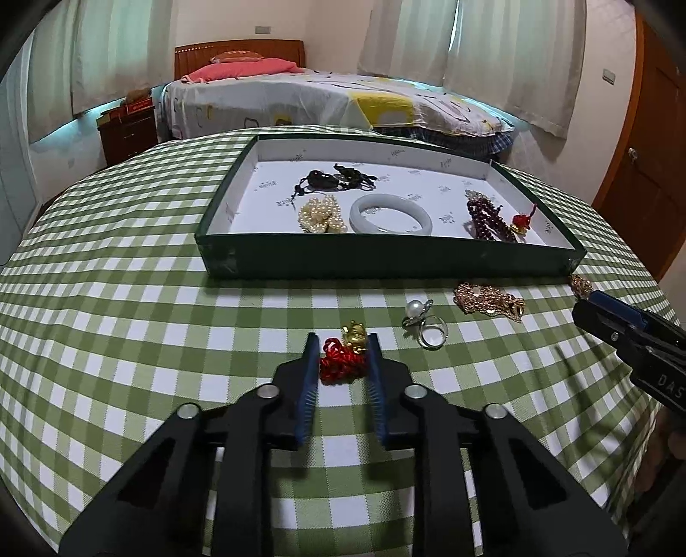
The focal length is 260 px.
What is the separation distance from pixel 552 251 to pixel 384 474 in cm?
20.1

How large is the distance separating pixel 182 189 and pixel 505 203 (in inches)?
15.38

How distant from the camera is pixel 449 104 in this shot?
97.4cm

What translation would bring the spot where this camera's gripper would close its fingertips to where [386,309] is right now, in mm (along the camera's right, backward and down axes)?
(26, -22, -15)

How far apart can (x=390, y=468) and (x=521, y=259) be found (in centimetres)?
17.0

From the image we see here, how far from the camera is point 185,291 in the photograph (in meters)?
0.145

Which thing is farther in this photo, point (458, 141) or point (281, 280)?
point (458, 141)

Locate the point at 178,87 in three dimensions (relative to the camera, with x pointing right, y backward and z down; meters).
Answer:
(-1.102, -1.161, -1.265)

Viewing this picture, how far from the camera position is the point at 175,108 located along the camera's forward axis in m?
1.207

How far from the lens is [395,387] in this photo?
7.8 centimetres

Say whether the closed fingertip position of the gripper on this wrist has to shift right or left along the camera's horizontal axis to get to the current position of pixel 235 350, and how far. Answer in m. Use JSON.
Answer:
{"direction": "left", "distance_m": 0.055}

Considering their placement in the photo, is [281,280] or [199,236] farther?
[281,280]

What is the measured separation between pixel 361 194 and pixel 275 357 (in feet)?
0.591

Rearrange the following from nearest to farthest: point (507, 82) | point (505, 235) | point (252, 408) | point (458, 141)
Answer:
point (252, 408)
point (505, 235)
point (458, 141)
point (507, 82)

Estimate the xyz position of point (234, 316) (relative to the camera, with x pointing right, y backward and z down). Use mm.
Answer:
(-61, -138, 22)

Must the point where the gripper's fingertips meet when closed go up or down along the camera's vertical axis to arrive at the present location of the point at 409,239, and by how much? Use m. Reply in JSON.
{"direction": "up", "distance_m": 0.056}

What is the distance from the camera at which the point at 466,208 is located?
0.257 meters

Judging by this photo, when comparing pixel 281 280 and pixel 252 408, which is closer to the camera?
pixel 252 408

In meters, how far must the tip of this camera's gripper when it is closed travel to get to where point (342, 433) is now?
0.045

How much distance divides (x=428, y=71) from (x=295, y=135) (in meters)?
1.770

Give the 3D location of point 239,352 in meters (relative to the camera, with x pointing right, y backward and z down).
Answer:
(-0.052, -0.123, 0.038)

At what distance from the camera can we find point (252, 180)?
0.826 ft

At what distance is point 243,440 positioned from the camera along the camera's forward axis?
53 mm

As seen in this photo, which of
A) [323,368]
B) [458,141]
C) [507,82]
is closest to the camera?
[323,368]

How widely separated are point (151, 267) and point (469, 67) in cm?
193.0

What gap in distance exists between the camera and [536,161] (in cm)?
124.3

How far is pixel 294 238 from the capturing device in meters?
0.136
